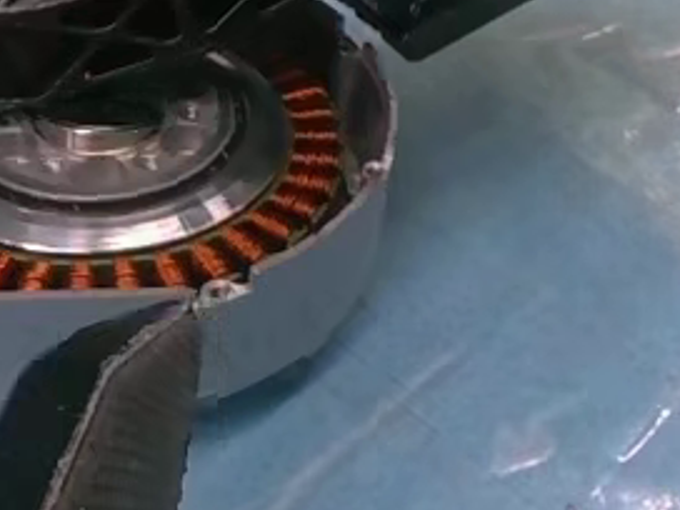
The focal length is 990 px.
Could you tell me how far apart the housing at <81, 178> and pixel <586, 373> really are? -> 3.5 inches.
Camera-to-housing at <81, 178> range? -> 5.7 inches.
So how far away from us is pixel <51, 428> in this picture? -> 2.8 inches.
